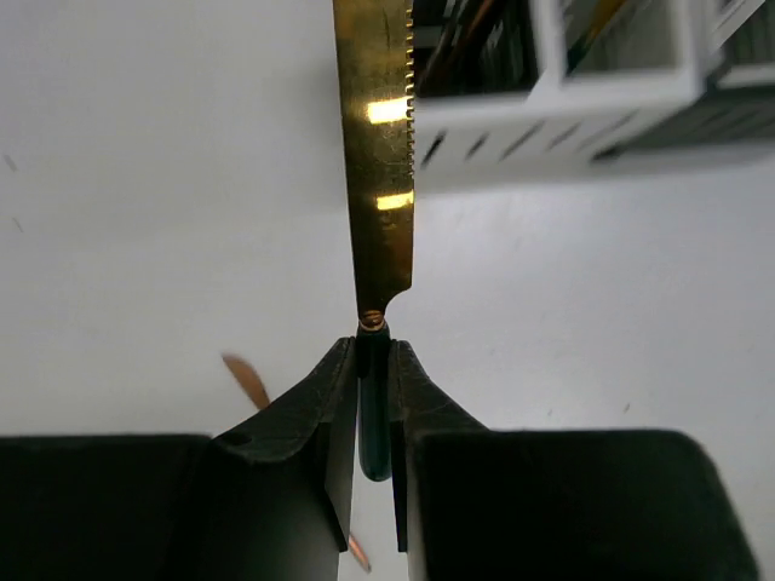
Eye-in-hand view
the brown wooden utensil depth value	38.1 cm.
